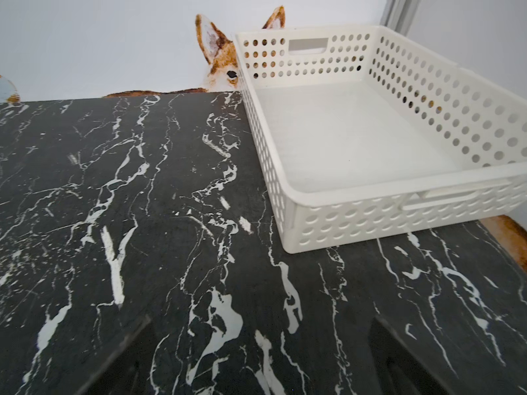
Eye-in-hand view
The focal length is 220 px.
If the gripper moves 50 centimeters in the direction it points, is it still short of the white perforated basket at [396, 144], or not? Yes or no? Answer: no
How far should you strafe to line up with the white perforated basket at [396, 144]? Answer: right: 17.3 centimeters
